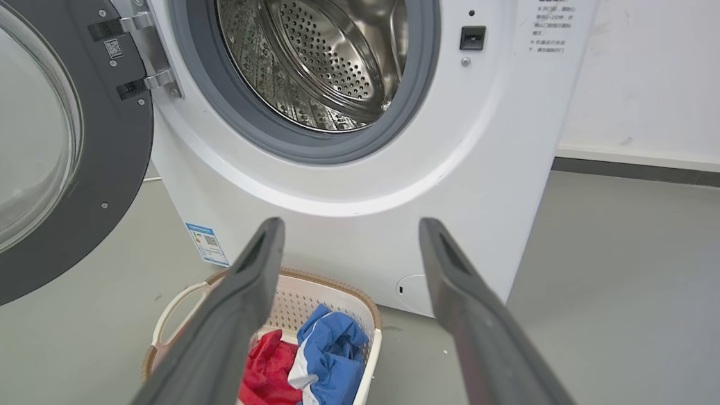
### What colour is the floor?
The floor is grey.

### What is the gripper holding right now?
The gripper is not holding anything.

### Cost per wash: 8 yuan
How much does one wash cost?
8 yuan

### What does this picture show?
A gripper faces a white front-loading washing machine with its door open, and a basket with red and blue cloth items sits on the floor in front of it.

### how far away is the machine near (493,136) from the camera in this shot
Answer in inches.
14.7

